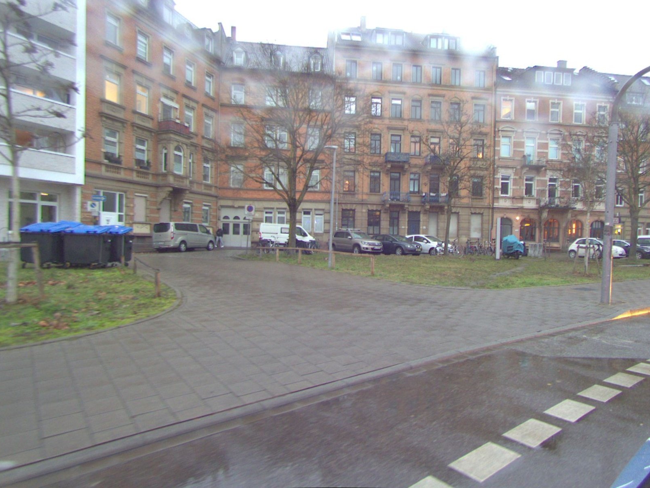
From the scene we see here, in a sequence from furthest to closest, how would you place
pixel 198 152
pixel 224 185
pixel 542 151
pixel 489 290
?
pixel 542 151 > pixel 224 185 > pixel 198 152 > pixel 489 290

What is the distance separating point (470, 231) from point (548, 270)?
22.3 meters

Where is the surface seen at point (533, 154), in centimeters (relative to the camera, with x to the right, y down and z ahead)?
(2034, -841, 3853)

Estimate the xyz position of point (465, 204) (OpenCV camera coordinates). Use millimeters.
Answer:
(13669, -3666, 38803)

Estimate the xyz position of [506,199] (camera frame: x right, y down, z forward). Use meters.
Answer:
(17.99, -4.28, 39.34)

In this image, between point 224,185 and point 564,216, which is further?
point 564,216

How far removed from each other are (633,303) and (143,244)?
92.8 feet

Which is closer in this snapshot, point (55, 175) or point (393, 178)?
point (55, 175)

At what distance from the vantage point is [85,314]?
683cm

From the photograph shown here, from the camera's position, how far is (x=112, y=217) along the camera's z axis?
2711 centimetres

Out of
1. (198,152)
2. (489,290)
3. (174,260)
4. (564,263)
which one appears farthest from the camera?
(198,152)

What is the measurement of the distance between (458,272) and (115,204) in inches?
894

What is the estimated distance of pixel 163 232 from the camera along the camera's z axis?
26.5 m

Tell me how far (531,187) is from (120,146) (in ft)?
135

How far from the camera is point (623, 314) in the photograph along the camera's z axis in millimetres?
8456

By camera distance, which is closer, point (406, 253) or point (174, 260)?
point (174, 260)

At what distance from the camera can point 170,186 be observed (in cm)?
2980

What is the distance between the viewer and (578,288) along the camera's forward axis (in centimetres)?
1178

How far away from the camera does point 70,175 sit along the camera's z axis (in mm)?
23860

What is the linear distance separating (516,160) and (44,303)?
4094 cm

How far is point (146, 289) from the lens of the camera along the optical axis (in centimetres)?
953

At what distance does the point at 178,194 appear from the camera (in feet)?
104

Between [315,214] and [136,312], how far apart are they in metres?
31.1
